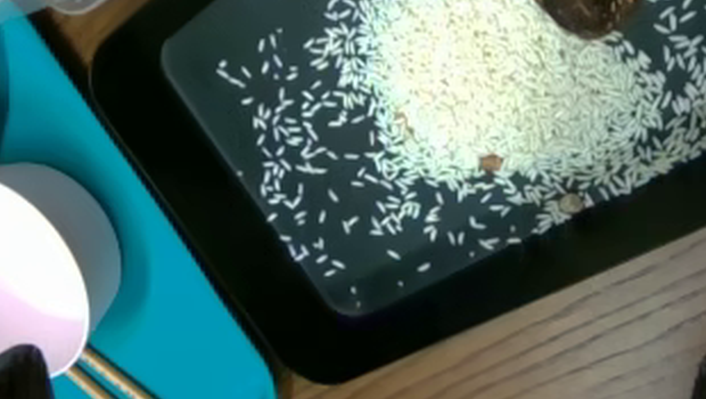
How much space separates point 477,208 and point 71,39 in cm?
21.9

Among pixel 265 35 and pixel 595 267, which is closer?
pixel 595 267

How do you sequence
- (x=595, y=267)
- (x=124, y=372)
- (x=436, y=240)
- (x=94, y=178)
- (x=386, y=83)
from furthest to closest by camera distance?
(x=124, y=372) → (x=94, y=178) → (x=436, y=240) → (x=386, y=83) → (x=595, y=267)

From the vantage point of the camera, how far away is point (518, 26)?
28.8 cm

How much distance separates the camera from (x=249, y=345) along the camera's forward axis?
0.394 metres

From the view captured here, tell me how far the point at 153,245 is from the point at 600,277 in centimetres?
22.9

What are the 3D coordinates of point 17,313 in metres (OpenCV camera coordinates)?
(-0.191, 0.064, 0.433)

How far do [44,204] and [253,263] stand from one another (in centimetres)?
10.6

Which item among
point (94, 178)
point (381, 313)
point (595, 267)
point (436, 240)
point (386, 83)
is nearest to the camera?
point (595, 267)

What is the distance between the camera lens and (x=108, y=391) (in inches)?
18.20

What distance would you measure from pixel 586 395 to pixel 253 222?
0.580 ft

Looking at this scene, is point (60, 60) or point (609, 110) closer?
point (609, 110)

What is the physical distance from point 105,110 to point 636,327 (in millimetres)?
252

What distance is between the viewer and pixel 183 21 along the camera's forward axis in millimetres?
338

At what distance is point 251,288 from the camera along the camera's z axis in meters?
0.358

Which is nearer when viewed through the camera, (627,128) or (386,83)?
(627,128)

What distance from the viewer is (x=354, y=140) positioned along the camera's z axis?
0.335m

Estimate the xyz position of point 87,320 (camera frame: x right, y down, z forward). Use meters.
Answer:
(-0.130, 0.058, 0.373)

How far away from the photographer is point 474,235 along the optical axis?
0.335m

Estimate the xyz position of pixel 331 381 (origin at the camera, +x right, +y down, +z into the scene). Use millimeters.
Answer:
(-10, 82, 349)

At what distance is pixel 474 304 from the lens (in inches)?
12.83

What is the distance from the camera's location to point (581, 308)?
33.4cm

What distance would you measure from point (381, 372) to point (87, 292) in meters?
0.151
